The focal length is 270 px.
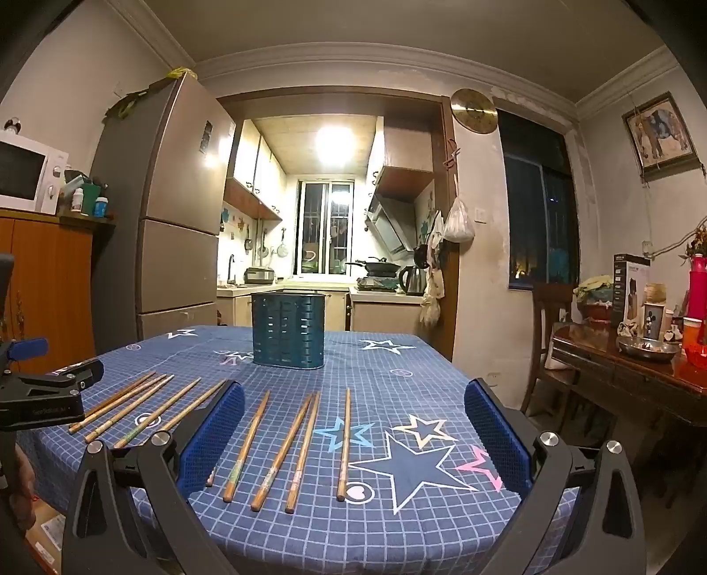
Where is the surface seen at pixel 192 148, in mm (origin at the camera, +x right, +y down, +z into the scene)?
(-709, -678, 914)

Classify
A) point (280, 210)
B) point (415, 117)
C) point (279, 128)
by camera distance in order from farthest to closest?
point (280, 210)
point (279, 128)
point (415, 117)

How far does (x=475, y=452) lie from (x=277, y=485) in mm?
194

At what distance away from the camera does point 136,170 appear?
0.74 m

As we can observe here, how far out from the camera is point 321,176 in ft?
11.58

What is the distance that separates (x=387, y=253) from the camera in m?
3.42

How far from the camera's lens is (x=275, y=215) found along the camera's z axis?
3161 mm

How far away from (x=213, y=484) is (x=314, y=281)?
3.26 meters

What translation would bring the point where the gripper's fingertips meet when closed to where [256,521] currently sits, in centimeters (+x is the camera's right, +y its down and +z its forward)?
(-6.9, 11.9, 0.8)

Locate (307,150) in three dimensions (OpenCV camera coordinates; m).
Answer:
(-0.510, -1.712, 2.730)

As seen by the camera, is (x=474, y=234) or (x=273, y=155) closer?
(x=474, y=234)

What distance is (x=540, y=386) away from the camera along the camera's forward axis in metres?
1.44

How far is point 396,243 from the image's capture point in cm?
262.0

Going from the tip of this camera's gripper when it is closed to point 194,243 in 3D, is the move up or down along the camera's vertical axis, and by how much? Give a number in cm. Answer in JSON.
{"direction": "up", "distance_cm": 29.9}

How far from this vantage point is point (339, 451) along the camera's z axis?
0.798 feet

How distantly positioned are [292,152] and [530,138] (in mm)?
2493

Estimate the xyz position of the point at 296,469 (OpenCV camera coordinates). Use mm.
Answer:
(-49, 148, 204)

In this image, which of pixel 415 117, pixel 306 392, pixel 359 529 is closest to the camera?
pixel 359 529

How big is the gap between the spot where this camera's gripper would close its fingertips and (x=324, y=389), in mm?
295

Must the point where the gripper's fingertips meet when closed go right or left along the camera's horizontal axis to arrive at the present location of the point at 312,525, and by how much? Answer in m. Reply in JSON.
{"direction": "left", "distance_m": 0.029}

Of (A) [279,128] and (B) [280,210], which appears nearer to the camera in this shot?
(A) [279,128]

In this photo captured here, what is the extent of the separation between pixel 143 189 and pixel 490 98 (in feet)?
7.03

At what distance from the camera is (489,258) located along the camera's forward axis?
1448mm

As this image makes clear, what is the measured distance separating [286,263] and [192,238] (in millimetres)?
2539

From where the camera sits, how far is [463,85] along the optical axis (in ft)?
4.41

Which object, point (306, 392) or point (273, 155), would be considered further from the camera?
point (273, 155)

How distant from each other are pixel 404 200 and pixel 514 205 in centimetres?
108.2
